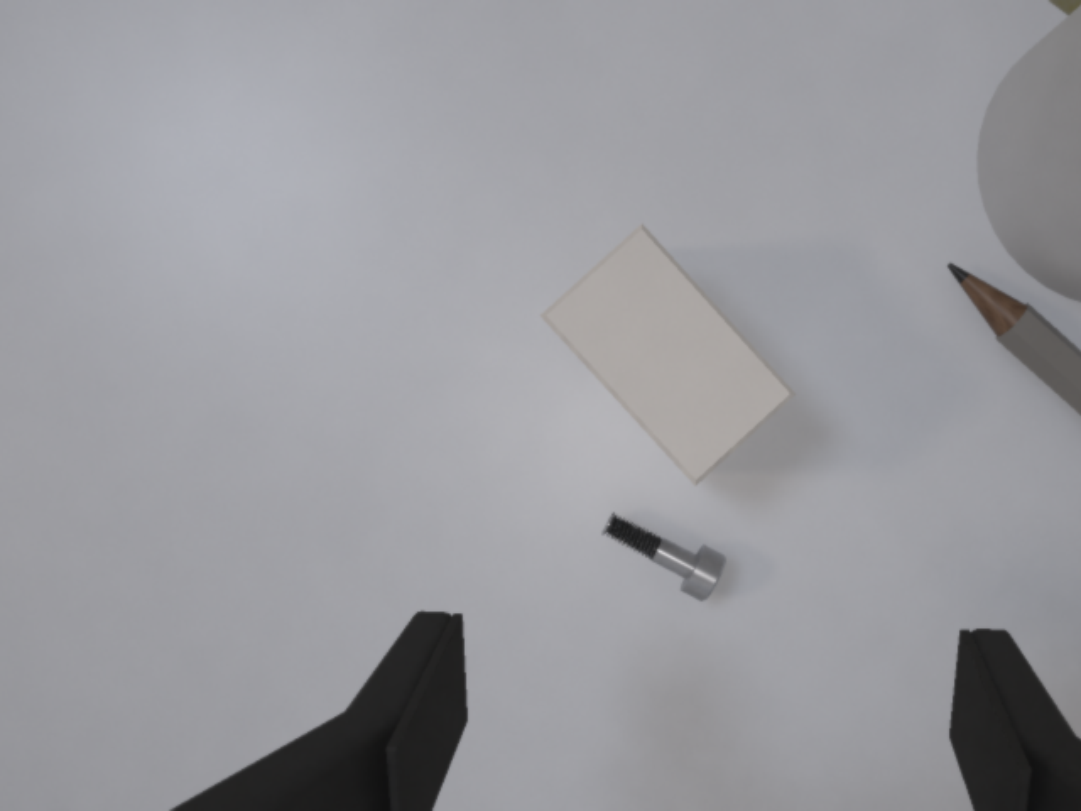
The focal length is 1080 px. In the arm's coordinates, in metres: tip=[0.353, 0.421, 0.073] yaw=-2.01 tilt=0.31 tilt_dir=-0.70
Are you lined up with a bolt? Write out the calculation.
Bolt: at (671, 556)
Where the gripper would land: (679, 578)
Gap right in the picture ≈ -0.002 m
Gap up in the picture ≈ 0.006 m
Picture right, in the arm's axes = (cos(yaw), sin(yaw)) = (cos(-2.01), sin(-2.01)) = (-0.425, -0.905)
Picture up, in the arm's axes = (-sin(yaw), cos(yaw)) = (0.905, -0.425)
Move = gap right × picture right + gap up × picture up = -0.002 × (-0.425, -0.905) + 0.006 × (0.905, -0.425) = (0.006, -0.001) m
Goal = tip + move = (0.353, 0.421) + (0.006, -0.001) = (0.359, 0.420) m
Length of the move = √(0.006² + (-0.001)²) = 0.006 m
Lined up (within 0.02 m)? 0.006 < 0.02, so yes
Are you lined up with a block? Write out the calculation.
Block: at (668, 355)
Where the gripper would land: (679, 578)
Gap right in the picture ≈ -0.005 m
Gap up in the picture ≈ 0.048 m
Picture right, in the arm's axes = (cos(yaw), sin(yaw)) = (cos(-2.01), sin(-2.01)) = (-0.425, -0.905)
Picture up, in the arm's axes = (-sin(yaw), cos(yaw)) = (0.905, -0.425)
Move = gap right × picture right + gap up × picture up = -0.005 × (-0.425, -0.905) + 0.048 × (0.905, -0.425) = (0.046, -0.016) m
Goal = tip + move = (0.353, 0.421) + (0.046, -0.016) = (0.399, 0.405) m
Length of the move = √(0.046² + (-0.016)²) = 0.049 m
Lined up (within 0.02 m)? 0.049 ≥ 0.02, so no
